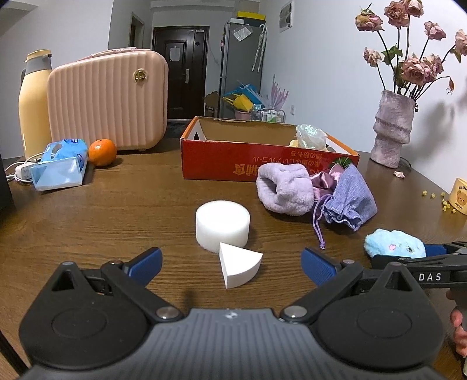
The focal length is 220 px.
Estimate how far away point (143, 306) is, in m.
0.06
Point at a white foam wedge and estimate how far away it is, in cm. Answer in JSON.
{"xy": [239, 267], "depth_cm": 18.4}
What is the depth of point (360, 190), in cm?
26.9
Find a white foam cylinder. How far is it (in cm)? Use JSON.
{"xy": [222, 225], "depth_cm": 21.7}
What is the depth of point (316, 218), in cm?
27.5
